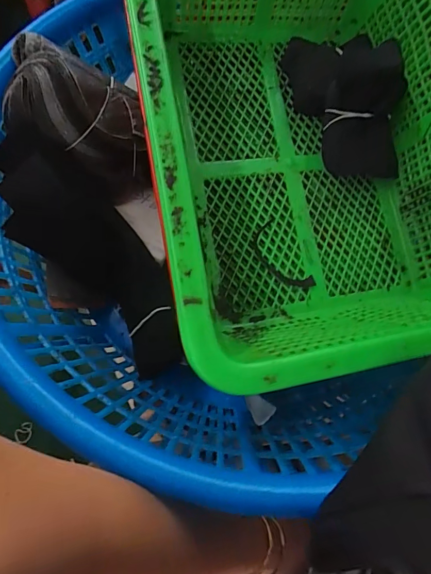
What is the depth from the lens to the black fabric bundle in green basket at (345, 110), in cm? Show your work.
Edge pixels: (360, 34), (359, 178)
Real span across the view ≈ 14.3 cm
Span in pixels = √((360 - 359)² + (178 - 34)²) = 144 px
Focal length ≈ 380 px
Depth = focal length × real span / span in pixels = 380 × 14.3 / 144 = 37.7 cm
